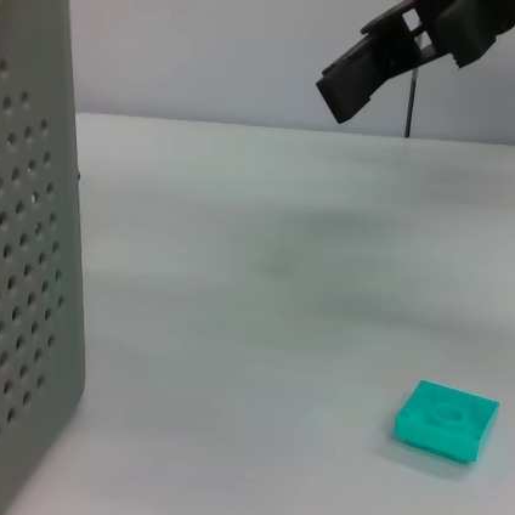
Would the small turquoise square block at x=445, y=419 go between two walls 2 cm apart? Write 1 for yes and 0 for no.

0

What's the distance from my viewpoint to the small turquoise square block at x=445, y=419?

The depth is 11.2 in.

